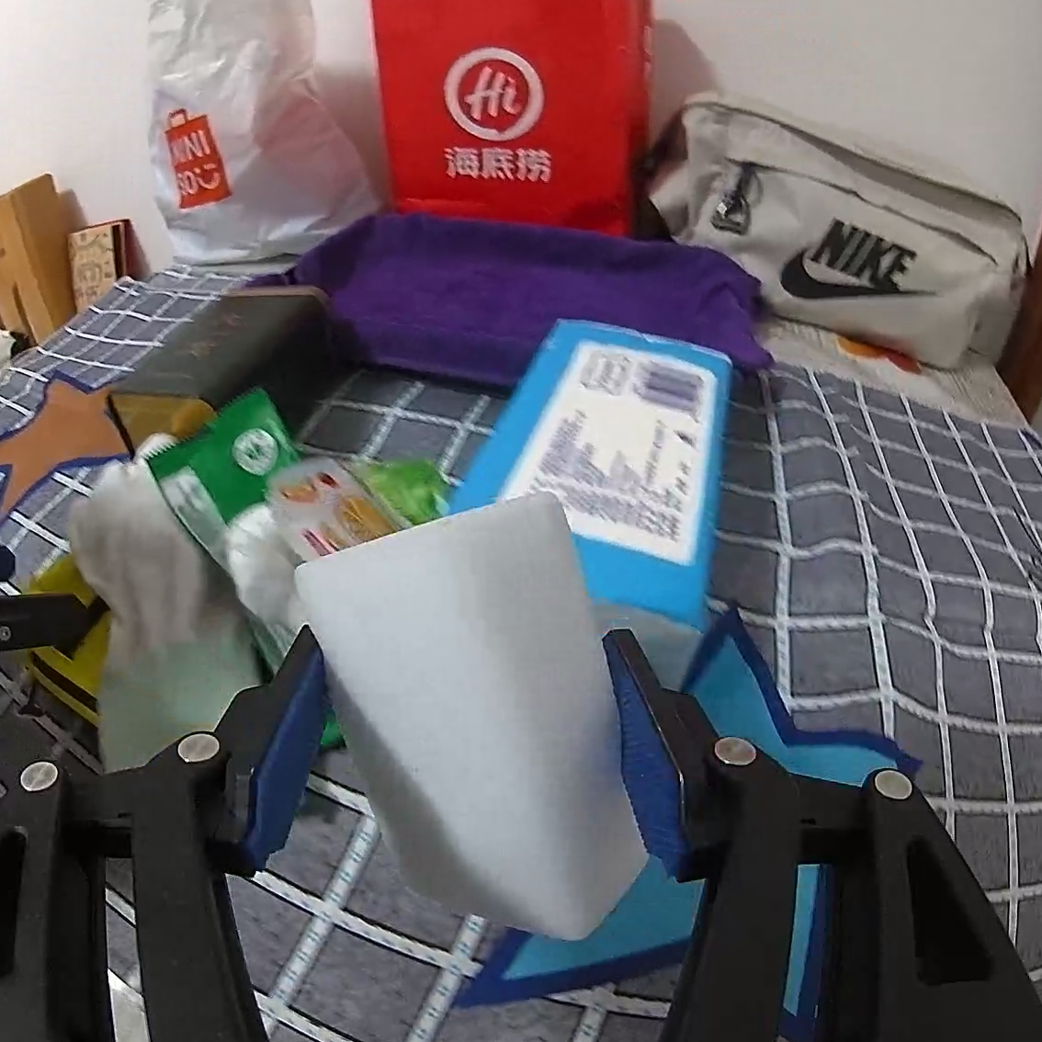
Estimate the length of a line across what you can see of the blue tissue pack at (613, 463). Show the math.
Physical size: about 8.6 cm
Opposite edges: (496, 427), (720, 497)
Size in the image = sqrt((720 - 496)^2 + (497 - 427)^2) = 235 px
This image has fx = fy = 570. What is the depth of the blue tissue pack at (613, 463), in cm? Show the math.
Depth = focal length * physical size / size in the image = 570 * 8.6 / 235 = 20.9 cm
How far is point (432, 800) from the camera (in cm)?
9.2
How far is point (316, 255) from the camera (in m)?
0.42
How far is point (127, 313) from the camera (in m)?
0.46
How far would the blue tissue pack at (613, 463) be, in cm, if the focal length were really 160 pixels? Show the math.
Depth = focal length * physical size / size in the image = 160 * 8.6 / 235 = 5.9 cm
